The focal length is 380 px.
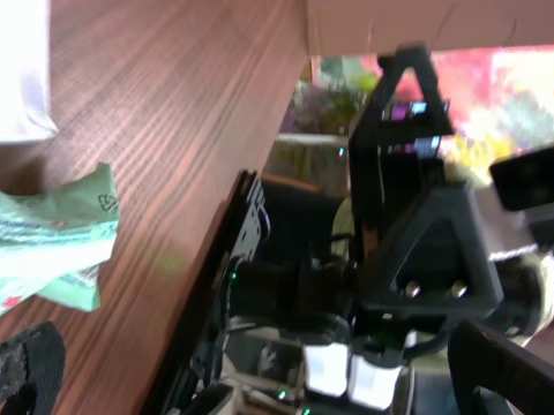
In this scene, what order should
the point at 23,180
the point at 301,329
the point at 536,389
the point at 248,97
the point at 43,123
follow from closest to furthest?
the point at 536,389, the point at 43,123, the point at 23,180, the point at 301,329, the point at 248,97

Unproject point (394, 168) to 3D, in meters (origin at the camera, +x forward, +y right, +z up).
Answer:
(0.268, 0.082, 0.027)

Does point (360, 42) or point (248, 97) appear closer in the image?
point (248, 97)

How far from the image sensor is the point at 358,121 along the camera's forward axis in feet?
0.848

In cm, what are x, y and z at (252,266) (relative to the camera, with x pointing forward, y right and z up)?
(39.2, -2.7, -6.2)

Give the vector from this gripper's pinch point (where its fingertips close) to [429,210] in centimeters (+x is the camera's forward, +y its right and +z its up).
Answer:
(6.2, 6.8, 3.3)

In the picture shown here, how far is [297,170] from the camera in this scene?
2.311 m

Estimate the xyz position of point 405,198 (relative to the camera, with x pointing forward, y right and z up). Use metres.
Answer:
(0.251, 0.084, 0.006)

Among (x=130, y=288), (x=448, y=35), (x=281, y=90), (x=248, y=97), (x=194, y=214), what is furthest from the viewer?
(x=448, y=35)

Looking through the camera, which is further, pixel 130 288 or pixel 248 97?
pixel 248 97

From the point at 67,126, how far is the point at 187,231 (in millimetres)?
173

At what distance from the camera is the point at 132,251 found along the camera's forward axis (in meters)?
0.278

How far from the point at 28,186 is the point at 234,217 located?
290 mm

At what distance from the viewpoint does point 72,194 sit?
0.559ft

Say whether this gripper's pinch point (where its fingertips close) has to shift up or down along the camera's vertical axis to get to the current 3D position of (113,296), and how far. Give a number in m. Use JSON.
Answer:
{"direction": "down", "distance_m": 0.031}

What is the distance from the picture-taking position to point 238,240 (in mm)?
416

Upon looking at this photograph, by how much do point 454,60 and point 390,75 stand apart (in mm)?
2239

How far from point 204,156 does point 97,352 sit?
0.197 meters

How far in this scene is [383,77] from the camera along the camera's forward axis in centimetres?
22.5

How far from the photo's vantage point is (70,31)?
19.6 cm

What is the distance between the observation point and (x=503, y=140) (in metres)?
2.259

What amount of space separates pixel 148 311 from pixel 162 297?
0.021 m

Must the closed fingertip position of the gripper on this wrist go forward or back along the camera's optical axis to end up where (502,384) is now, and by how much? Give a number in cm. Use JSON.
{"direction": "back", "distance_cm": 1.9}

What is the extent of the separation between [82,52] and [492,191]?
257 millimetres

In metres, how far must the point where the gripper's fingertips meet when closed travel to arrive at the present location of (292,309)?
0.259

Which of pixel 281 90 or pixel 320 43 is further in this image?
pixel 320 43

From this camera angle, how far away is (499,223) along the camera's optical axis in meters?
0.227
